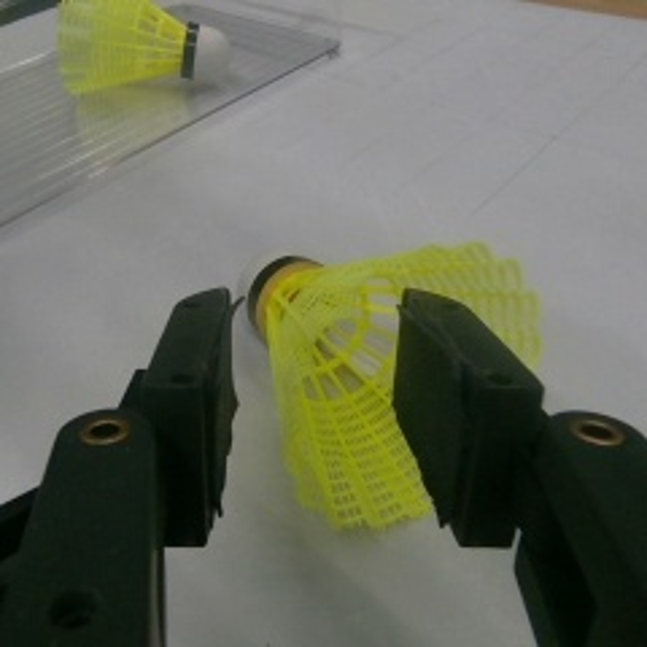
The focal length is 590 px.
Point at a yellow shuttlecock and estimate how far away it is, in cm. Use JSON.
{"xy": [128, 44], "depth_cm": 28.1}
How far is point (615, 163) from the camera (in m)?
0.229
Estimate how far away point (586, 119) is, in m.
0.254
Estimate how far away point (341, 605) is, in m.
0.123
